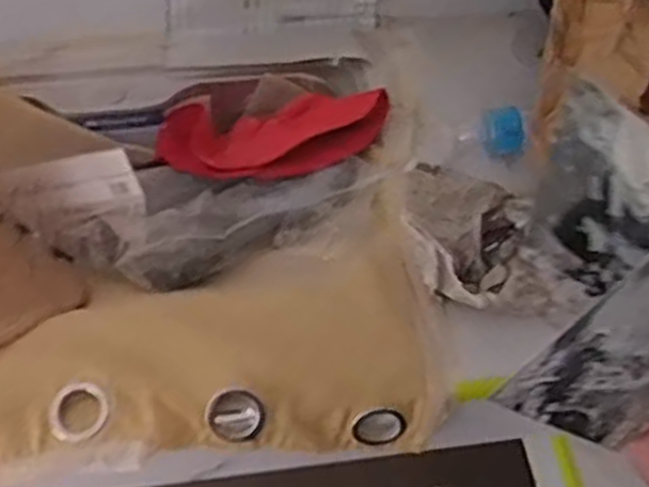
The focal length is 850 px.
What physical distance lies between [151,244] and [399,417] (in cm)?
34.5

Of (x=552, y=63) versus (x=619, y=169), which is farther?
(x=552, y=63)

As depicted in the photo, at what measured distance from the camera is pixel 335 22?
1249mm

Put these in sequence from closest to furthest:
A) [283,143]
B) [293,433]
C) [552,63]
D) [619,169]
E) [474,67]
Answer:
[619,169], [293,433], [552,63], [283,143], [474,67]

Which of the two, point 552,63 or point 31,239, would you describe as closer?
point 552,63

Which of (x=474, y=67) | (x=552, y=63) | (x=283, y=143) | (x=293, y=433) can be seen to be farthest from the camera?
(x=474, y=67)

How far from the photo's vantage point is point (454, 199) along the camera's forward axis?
3.080 ft

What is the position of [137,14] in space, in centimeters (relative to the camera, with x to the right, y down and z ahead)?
(-26.2, -32.1, 120.3)

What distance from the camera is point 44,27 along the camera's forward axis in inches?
48.33

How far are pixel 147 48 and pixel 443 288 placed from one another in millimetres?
608

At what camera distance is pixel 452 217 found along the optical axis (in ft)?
3.084

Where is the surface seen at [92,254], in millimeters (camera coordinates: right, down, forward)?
(-283, 14, 1050)

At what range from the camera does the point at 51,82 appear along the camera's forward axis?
123.1 centimetres

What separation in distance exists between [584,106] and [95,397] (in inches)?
22.87

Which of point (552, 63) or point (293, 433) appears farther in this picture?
point (552, 63)

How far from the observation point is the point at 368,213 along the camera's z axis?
1.008 meters

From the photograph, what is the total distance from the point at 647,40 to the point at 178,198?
0.580 meters

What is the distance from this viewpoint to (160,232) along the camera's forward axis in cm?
97.5

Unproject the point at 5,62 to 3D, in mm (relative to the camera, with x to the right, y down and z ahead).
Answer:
(-453, -258, 1234)

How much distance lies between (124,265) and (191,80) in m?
0.354

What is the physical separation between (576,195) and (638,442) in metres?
0.136

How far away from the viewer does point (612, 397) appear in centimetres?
39.9

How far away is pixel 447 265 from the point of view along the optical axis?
2.817ft
